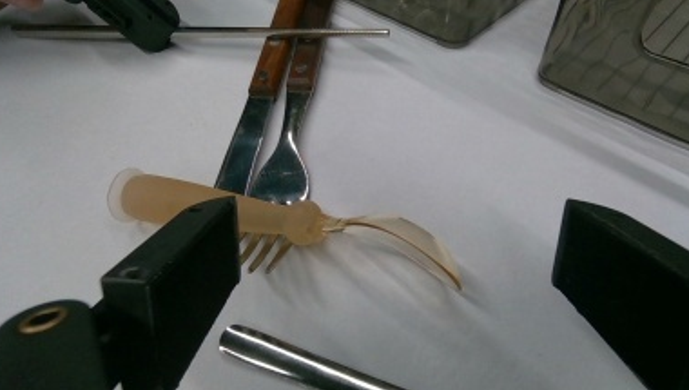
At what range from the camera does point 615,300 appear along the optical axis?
7.5 cm

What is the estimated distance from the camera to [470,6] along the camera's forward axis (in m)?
0.192

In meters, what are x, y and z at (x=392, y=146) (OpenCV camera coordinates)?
(0.021, -0.021, 0.171)

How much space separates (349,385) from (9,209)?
0.158 metres

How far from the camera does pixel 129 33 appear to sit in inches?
8.77

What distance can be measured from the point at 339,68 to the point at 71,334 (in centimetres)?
18.0

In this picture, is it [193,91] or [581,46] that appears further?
[193,91]

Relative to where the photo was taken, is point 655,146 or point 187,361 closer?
point 187,361

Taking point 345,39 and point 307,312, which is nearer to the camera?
point 307,312

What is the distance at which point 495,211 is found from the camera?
5.77 inches

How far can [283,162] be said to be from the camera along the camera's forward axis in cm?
16.5

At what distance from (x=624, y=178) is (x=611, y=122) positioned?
3.2 centimetres

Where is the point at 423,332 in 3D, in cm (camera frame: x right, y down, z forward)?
(2.5, 4.3, 12.2)

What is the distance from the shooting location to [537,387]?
4.35 inches

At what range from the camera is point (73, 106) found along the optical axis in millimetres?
207

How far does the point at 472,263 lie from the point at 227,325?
0.084 meters

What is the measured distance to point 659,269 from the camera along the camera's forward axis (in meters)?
0.065

